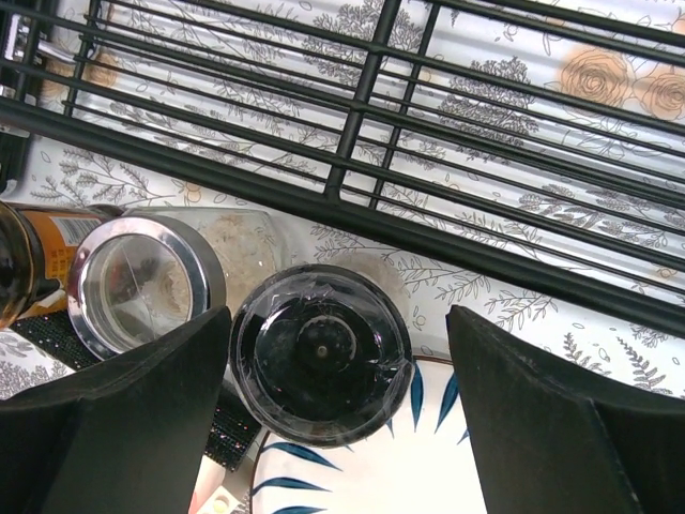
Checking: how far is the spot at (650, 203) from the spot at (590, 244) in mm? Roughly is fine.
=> Estimated: 40 millimetres.
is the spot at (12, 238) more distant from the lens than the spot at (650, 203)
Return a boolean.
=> false
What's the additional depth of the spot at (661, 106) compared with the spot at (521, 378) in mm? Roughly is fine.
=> The gap is 149 millimetres.
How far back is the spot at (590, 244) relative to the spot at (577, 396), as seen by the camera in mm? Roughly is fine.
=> Roughly 176 millimetres farther from the camera.
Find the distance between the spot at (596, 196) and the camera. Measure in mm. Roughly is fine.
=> Approximately 245 millimetres.
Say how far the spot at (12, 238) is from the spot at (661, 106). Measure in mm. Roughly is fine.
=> Somewhere around 337 millimetres.
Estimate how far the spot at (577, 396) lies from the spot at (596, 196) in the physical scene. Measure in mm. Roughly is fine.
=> Around 215 millimetres, point to point.
